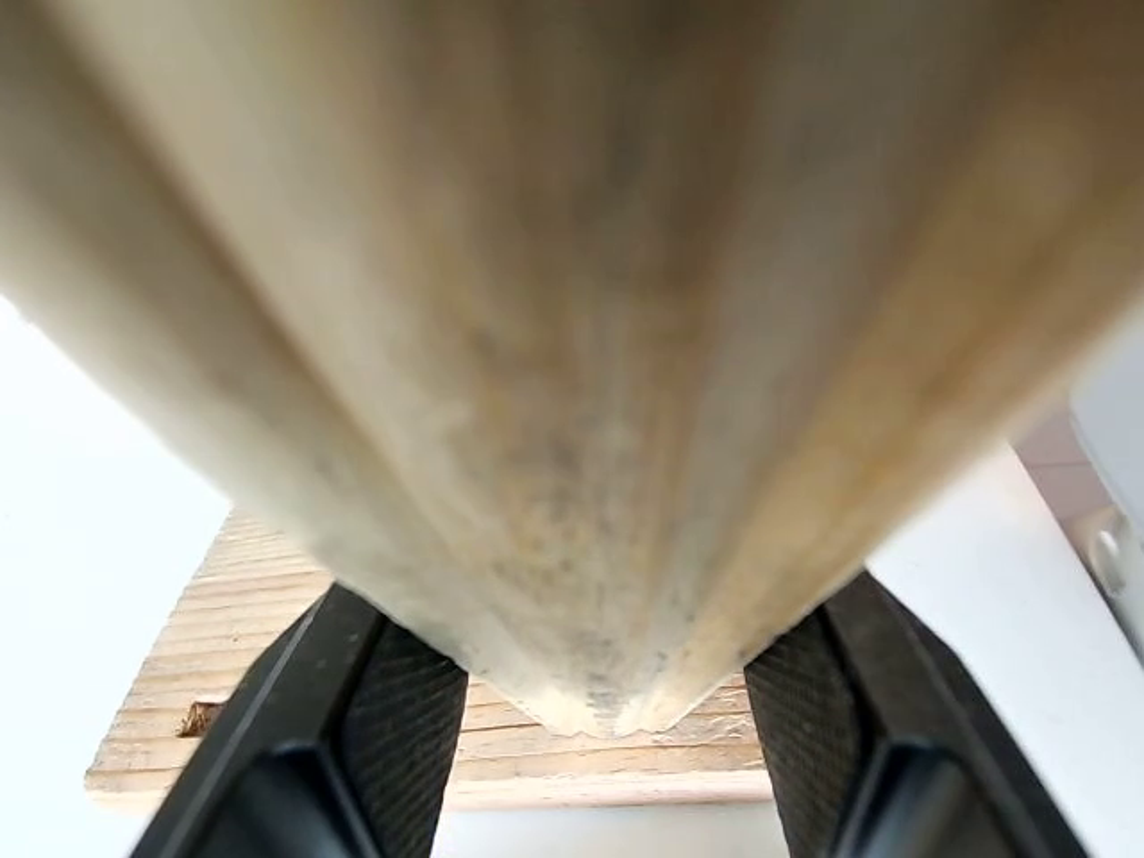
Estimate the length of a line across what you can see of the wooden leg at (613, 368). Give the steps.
Physical span ~ 8.5 cm
Edge pixels: (84, 368), (1068, 368)
Span in pixels = 1068 - 84 = 984 px
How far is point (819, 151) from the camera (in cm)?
3.7
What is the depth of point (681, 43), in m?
0.033
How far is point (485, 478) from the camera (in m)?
0.052
